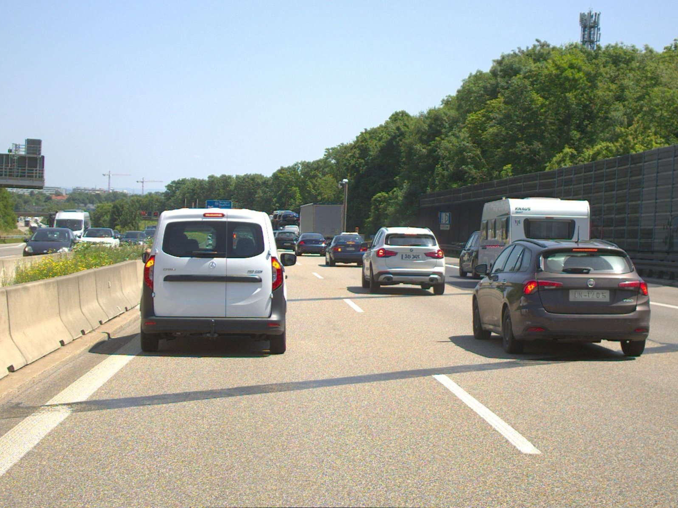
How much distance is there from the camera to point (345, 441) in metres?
10.7

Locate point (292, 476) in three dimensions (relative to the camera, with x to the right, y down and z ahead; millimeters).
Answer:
(-288, 1374, 8995)

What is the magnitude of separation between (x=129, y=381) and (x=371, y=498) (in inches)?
259

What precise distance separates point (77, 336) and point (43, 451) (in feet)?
26.0

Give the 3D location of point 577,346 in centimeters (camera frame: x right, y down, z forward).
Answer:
(295, 114, 1804)

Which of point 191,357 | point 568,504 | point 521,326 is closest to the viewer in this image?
point 568,504

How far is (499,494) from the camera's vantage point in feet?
27.8

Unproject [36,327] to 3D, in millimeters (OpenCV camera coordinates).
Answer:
(-3263, 791, 15619)

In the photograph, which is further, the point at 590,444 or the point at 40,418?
the point at 40,418

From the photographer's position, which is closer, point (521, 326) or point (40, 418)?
point (40, 418)

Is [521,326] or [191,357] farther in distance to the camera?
[521,326]

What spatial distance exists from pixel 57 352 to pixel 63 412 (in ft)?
13.8

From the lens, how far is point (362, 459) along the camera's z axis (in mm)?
9771

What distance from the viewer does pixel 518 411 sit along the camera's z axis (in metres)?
12.5

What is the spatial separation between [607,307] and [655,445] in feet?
21.8

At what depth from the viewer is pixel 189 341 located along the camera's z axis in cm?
1711

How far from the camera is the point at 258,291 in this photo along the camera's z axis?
55.0 feet

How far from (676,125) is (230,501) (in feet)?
231

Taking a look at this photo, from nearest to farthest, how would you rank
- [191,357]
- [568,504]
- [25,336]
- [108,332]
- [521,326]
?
1. [568,504]
2. [25,336]
3. [191,357]
4. [521,326]
5. [108,332]

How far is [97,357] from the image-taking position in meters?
17.1

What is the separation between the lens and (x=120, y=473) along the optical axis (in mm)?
9082

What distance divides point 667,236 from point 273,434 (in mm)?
47208

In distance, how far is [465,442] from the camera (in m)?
10.6
